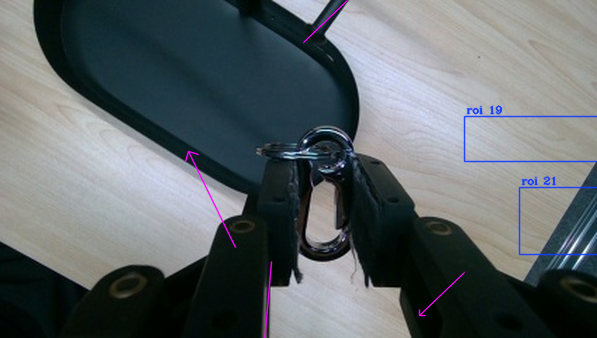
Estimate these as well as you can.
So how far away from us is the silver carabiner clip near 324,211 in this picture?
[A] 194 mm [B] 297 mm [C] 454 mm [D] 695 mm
[B] 297 mm

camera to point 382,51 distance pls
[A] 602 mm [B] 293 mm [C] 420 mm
[B] 293 mm

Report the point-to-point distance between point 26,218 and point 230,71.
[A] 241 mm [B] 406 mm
[A] 241 mm

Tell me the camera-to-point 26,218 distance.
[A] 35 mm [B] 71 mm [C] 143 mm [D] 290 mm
[D] 290 mm

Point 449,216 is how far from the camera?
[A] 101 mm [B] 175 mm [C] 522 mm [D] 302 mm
[D] 302 mm

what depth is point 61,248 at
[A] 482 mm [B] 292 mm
[B] 292 mm

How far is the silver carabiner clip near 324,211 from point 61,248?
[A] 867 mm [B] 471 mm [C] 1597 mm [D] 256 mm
[D] 256 mm

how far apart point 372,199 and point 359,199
9 mm

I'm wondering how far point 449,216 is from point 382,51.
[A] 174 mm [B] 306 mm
[A] 174 mm

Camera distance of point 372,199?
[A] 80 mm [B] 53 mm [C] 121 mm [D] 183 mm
[A] 80 mm

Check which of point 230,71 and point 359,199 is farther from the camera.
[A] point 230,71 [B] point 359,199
[A] point 230,71

